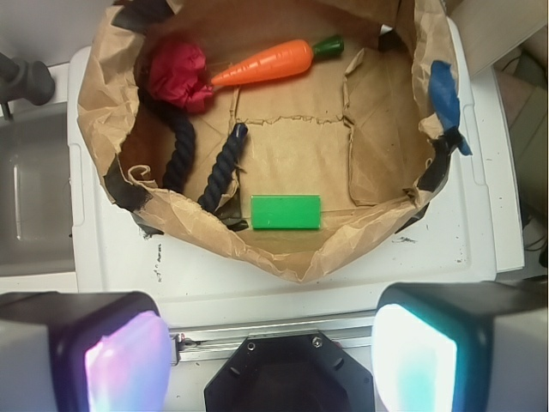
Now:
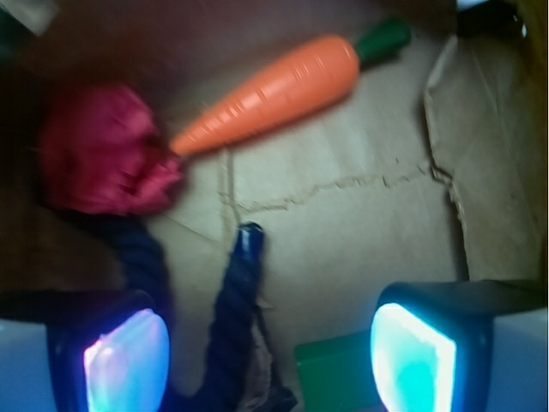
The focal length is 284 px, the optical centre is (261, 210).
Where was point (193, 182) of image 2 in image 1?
[217, 103]
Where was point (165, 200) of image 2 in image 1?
[202, 106]
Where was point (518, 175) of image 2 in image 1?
[398, 133]
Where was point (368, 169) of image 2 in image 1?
[309, 113]
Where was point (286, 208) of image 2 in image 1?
[262, 124]
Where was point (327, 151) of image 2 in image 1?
[290, 100]
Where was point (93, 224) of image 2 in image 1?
[163, 112]
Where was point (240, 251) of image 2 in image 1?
[234, 135]
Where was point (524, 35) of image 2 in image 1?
[414, 52]
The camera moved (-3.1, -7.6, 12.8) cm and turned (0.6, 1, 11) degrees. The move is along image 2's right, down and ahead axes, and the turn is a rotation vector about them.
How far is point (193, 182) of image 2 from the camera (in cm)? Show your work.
Match in image 1: (217, 103)
Lens distortion: small
Corrected for the turn = (217, 103) rotated by (-0.6, -1, -11) degrees = (193, 117)
Parallax in y = 117 - 182 = -65 px
Pixels from centre = 117 - 210 = -93 px
Depth = (focal length × move down - pixels from centre × move ahead) / parallax = (284 × (-7.6) - (-93) × 12.8) / (-65) = (-2158.4 - (-1190.4)) / (-65) = -968 / (-65) = 14.9 cm
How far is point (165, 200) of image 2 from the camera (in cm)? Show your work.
Match in image 1: (202, 106)
Lens distortion: small
Corrected for the turn = (202, 106) rotated by (-0.6, -1, -11) degrees = (179, 123)
Parallax in y = 123 - 200 = -77 px
Pixels from centre = 123 - 210 = -87 px
Depth = (focal length × move down - pixels from centre × move ahead) / parallax = (284 × (-7.6) - (-87) × 12.8) / (-77) = (-2158.4 - (-1113.6)) / (-77) = -1044.8 / (-77) = 13.6 cm
